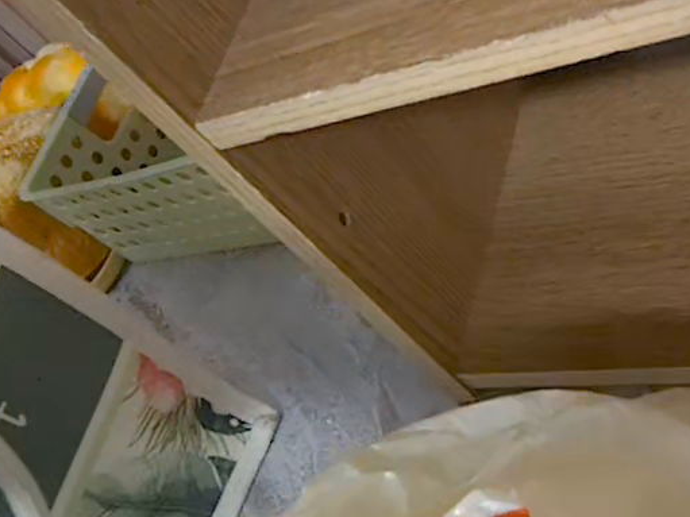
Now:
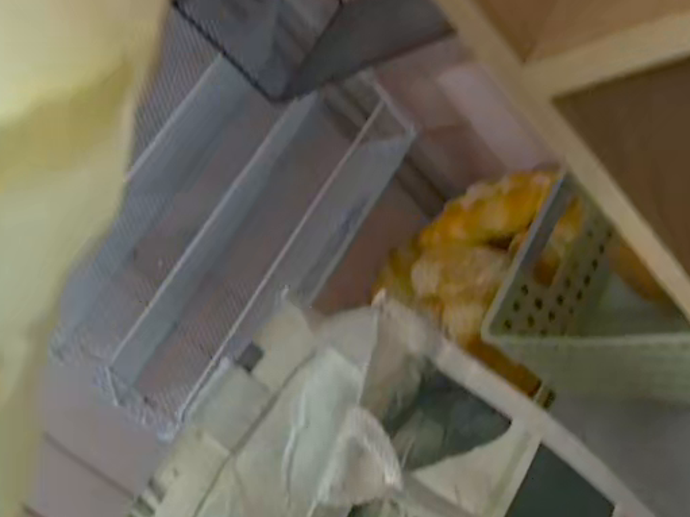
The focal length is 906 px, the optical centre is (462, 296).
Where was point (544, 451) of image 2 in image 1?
[9, 277]
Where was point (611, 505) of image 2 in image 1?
[117, 340]
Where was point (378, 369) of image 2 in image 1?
out of view
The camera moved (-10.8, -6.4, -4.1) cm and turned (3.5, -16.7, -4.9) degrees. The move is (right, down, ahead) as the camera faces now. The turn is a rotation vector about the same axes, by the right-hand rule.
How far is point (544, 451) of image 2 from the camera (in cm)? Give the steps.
Match in image 1: (9, 277)
Lens distortion: small, but non-square pixels can throw off triangulation
Estimated depth ≈ 43.0 cm
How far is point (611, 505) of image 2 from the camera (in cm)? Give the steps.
Match in image 1: (117, 340)
Lens distortion: small, but non-square pixels can throw off triangulation
Estimated depth ≈ 45.4 cm
